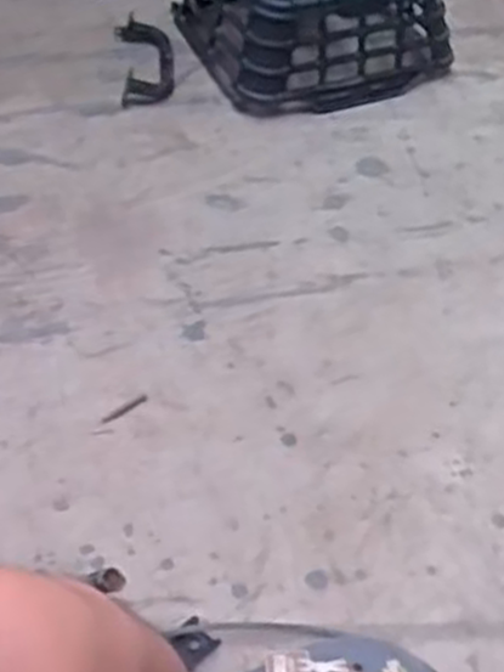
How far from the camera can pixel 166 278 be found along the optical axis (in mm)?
1009

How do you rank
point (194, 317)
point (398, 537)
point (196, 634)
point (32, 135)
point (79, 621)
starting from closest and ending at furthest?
point (79, 621)
point (196, 634)
point (398, 537)
point (194, 317)
point (32, 135)

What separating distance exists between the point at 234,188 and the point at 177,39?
25.8cm

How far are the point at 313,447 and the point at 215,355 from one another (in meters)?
0.14

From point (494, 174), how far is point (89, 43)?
52.6cm

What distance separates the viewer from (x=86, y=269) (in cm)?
99.5

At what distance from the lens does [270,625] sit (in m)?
0.80

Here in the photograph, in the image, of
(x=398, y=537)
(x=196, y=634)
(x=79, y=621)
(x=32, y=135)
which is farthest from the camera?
(x=32, y=135)

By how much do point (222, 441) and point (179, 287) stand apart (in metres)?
0.18

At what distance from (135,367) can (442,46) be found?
1.978ft

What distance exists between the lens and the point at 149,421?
0.91 m

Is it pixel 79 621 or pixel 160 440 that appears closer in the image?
pixel 79 621

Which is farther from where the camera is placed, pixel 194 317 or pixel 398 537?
pixel 194 317

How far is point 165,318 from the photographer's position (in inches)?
38.64

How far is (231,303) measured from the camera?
3.287 ft

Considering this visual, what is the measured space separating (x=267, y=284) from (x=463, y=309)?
8.15 inches

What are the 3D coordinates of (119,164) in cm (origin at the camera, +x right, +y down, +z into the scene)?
(-14.8, -19.1, 107.6)

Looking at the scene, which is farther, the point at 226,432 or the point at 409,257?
the point at 409,257

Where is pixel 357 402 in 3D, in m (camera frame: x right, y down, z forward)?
(0.101, 0.064, 0.948)

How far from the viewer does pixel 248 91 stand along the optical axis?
1144 millimetres

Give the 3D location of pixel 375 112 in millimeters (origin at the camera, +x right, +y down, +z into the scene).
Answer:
(155, -280, 1214)

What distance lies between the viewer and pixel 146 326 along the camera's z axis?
97.4 cm

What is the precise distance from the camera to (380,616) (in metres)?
0.82
